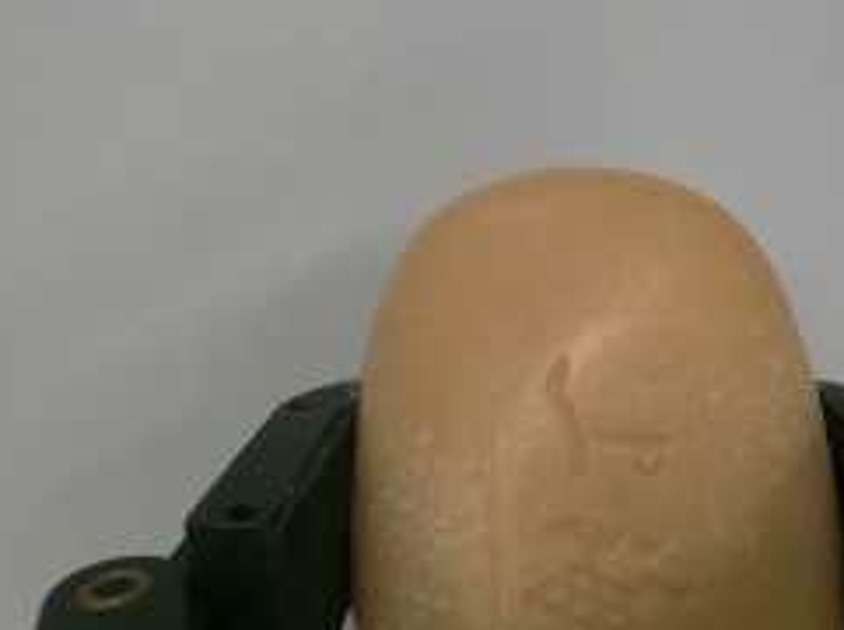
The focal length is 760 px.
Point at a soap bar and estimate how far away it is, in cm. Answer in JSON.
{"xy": [600, 589], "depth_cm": 7.3}
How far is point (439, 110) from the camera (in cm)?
17.0
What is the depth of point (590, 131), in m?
0.168
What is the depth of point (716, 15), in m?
0.182
